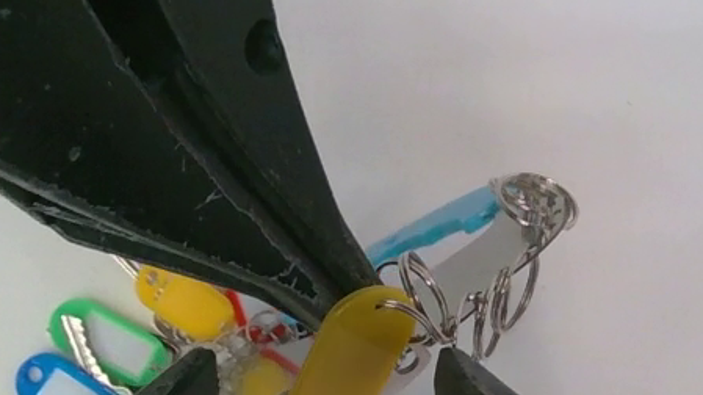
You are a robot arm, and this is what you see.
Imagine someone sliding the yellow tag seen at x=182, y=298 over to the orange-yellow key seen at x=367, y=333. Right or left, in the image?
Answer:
right
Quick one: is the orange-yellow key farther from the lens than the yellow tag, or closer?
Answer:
closer
